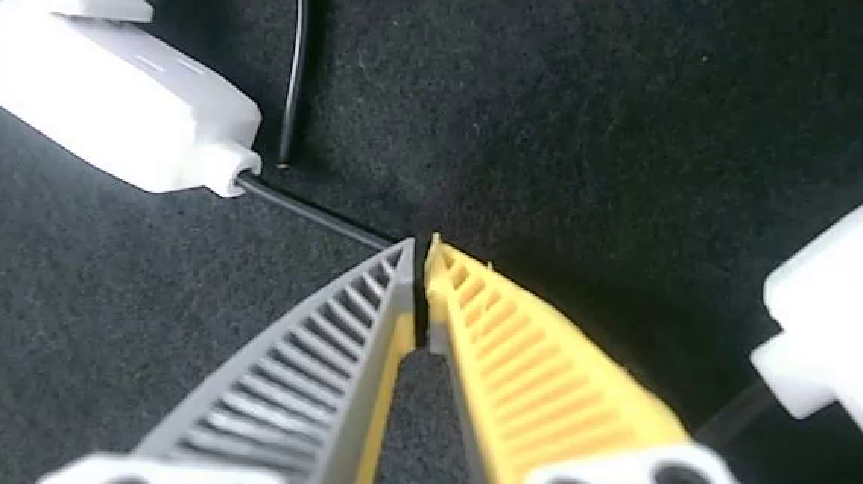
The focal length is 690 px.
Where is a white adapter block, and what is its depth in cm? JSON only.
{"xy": [140, 110], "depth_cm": 12.9}
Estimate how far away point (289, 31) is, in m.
0.147
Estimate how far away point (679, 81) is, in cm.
12.2
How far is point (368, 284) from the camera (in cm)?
11.0
